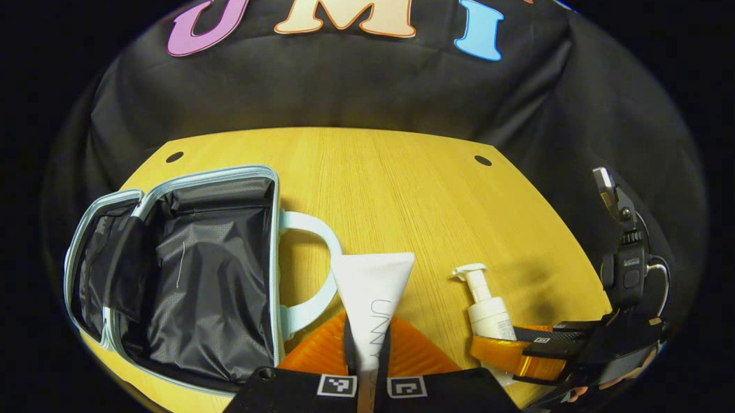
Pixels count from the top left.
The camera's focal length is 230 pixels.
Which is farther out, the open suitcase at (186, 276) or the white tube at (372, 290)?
The open suitcase.

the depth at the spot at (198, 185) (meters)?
0.265 metres.

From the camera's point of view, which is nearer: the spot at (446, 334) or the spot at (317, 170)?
The spot at (446, 334).

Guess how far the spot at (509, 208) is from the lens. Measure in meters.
0.405 metres.

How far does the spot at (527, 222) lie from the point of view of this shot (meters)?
0.379 metres.

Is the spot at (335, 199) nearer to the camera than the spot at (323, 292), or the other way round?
The spot at (323, 292).

